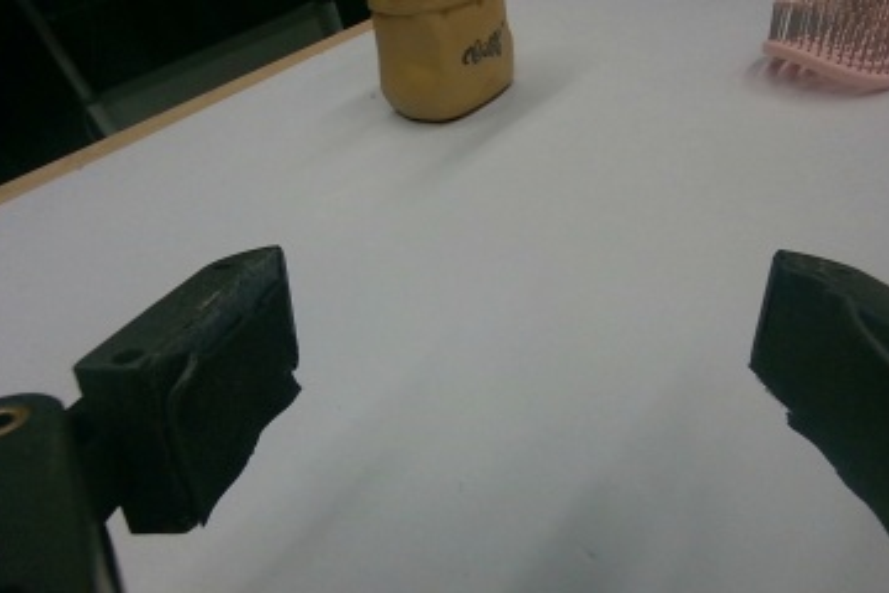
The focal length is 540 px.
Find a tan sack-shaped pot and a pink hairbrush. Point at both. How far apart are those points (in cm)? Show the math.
Tan sack-shaped pot: at (443, 38), depth ≈ 28.2 cm
Pink hairbrush: at (872, 43), depth ≈ 26.8 cm
Difference across the image ≈ 21.8 cm
Depth difference = 28.2 - 26.8 = 1.4 cm
Total distance = √(difference across the image² + depth difference²) = √(21.8² + 1.4²) = 21.8 cm
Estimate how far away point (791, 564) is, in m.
0.121
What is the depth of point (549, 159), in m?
0.268
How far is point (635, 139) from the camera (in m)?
0.268
